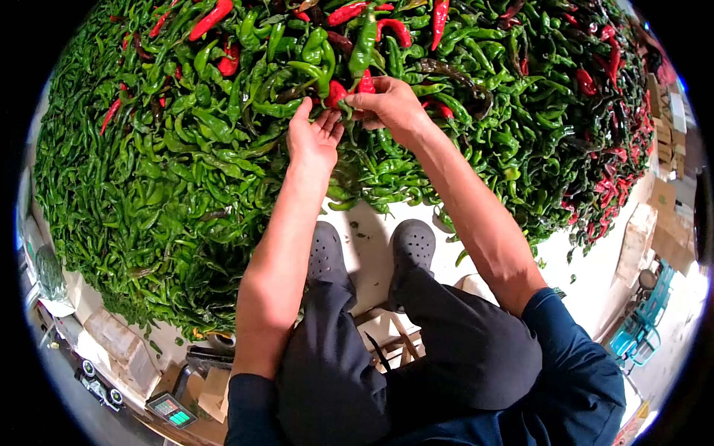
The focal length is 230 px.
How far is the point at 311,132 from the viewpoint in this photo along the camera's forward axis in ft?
1.018

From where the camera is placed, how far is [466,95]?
362 mm

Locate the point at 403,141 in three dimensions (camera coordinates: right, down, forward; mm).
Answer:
(56, -120, 305)

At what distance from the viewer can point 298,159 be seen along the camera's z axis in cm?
29.3

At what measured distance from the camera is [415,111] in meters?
0.266

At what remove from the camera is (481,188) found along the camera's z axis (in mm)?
273

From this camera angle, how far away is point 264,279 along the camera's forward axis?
0.255 metres

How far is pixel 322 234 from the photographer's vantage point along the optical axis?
1.713 ft

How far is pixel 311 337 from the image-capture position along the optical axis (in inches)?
9.61

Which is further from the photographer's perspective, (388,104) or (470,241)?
(470,241)

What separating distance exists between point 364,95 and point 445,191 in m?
0.175

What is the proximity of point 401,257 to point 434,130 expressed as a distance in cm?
36.9

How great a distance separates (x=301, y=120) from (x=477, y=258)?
0.327 meters

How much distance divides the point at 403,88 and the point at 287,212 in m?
0.233

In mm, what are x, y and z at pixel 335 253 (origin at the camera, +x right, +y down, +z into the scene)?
(-67, 66, 538)

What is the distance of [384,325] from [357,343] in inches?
18.08

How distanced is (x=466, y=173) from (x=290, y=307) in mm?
292

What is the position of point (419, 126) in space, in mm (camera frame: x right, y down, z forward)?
(72, -128, 268)

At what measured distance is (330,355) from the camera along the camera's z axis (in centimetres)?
21.4

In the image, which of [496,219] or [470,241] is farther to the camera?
[470,241]
